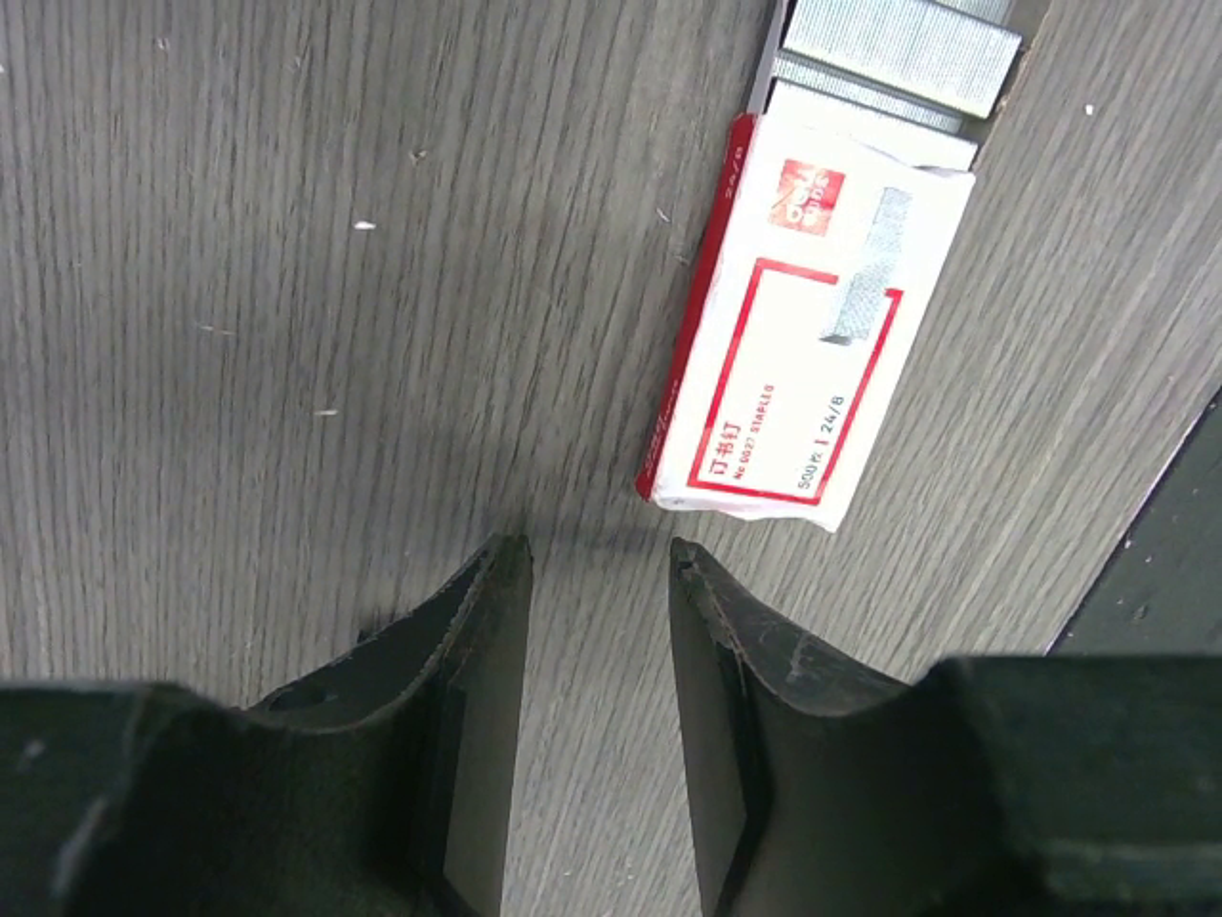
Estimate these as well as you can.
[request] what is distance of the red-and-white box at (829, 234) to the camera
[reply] It's roughly 12.1 cm from the lens.
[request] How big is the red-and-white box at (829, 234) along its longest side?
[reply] Maybe 6.5 cm.
